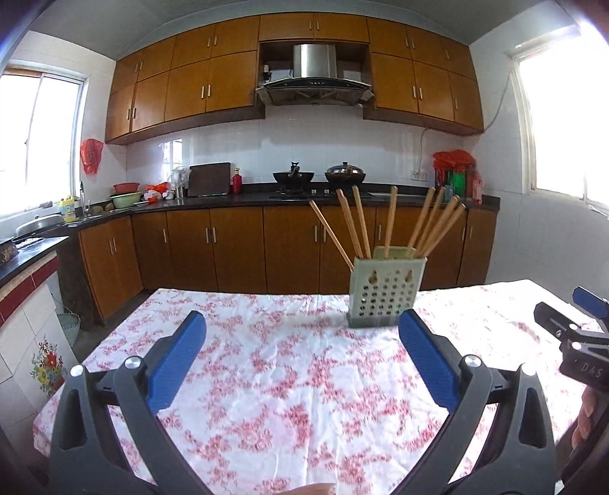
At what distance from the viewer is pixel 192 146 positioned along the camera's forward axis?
1.95 meters

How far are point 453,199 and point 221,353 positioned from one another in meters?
0.46

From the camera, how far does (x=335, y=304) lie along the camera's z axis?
1.681 ft

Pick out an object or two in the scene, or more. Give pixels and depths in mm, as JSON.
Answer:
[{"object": "pale green perforated utensil holder", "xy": [385, 292], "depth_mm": 401}, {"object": "flowered tablecloth", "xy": [289, 381], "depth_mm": 298}]

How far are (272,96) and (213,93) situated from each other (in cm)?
47.9

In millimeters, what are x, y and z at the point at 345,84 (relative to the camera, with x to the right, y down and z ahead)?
(306, -1196, 1386)

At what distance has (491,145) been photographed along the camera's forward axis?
143.0 cm

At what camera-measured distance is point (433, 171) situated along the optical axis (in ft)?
6.45

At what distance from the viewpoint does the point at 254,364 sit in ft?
1.07

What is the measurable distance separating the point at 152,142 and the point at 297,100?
1.57 m

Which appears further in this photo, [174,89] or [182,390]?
[174,89]

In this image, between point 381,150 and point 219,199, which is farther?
point 381,150

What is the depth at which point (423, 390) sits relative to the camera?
0.26 meters

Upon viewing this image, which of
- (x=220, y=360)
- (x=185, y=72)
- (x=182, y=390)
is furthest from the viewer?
(x=185, y=72)

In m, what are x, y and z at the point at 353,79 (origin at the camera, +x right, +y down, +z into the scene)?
(0.468, -1.583, 1.743)

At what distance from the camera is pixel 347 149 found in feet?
6.37

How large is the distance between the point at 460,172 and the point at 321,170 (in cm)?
130.9

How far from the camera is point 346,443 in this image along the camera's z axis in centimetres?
19.4
